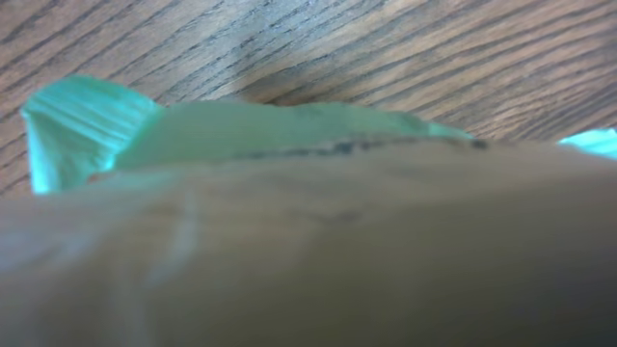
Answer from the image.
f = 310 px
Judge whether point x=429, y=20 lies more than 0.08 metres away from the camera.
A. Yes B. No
A

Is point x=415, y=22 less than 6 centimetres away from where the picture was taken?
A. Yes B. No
B

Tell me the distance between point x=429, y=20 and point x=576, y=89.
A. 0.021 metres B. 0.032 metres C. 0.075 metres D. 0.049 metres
C

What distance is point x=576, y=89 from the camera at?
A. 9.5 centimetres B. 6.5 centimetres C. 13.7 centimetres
C

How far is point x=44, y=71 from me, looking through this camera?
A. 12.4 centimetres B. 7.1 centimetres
A

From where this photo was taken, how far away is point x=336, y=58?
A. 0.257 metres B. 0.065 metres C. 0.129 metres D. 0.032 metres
C

